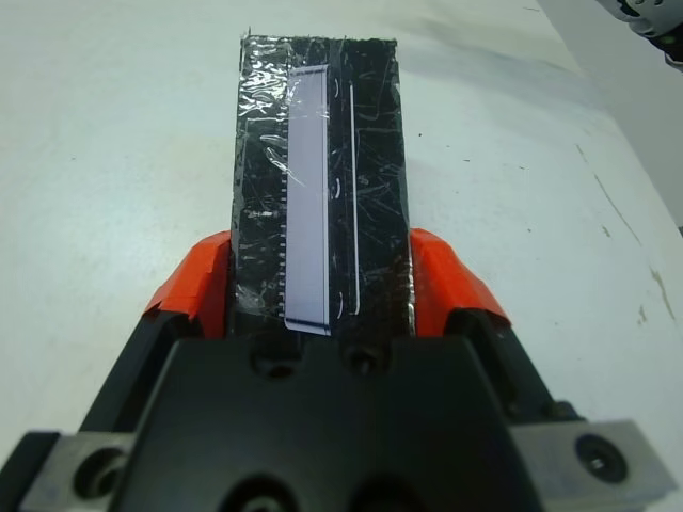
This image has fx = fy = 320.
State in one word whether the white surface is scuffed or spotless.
Scuffed
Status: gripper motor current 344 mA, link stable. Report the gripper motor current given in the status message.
344 mA
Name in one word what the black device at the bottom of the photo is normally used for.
Gripping
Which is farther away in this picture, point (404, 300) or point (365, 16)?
Point (365, 16).
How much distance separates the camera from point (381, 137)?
Approx. 0.117 meters.
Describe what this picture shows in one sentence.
A black gripper with orange-red fingertips holds a dark rectangular object with a pale strip and a shiny clear wrapping over a scuffed white surface.
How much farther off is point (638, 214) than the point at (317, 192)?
Approx. 0.075 meters.
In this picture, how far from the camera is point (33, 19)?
Approx. 0.195 meters.
